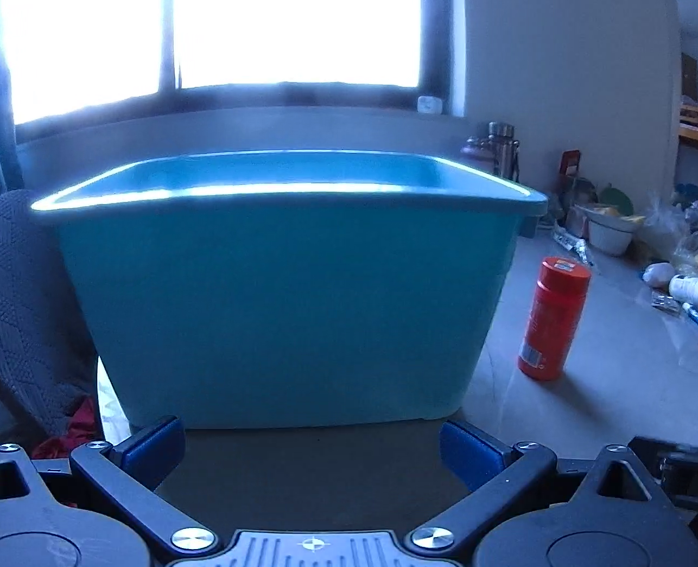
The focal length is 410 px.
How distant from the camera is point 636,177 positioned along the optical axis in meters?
1.03

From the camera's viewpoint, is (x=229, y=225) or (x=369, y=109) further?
(x=369, y=109)

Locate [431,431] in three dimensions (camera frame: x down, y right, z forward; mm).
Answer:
(110, 64, 291)

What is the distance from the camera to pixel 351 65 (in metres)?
1.03

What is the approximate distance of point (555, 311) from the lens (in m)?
0.34

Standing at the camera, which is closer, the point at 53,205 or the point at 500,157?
the point at 53,205

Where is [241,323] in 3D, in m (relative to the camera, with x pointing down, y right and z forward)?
(0.023, -0.063, 0.234)

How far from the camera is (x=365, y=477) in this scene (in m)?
0.25

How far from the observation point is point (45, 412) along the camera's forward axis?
573mm

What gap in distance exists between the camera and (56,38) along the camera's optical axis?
2.592 feet

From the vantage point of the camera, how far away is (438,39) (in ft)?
3.20

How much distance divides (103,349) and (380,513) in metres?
0.21

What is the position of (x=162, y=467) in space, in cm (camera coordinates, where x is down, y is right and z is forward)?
(5.5, -5.6, 10.5)

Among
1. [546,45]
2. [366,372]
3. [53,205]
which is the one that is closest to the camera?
[53,205]

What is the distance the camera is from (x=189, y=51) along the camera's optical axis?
919 mm

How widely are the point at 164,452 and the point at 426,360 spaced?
0.641 ft

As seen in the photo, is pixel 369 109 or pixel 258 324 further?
pixel 369 109

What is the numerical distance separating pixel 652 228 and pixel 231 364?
0.93 metres

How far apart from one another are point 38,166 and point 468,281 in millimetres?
1073

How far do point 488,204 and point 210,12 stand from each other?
1.06 m

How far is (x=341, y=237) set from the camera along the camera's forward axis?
8.47 inches

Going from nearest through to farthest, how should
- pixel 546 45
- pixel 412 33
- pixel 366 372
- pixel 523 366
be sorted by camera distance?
pixel 366 372 < pixel 523 366 < pixel 546 45 < pixel 412 33

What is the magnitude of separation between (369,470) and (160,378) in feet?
0.51
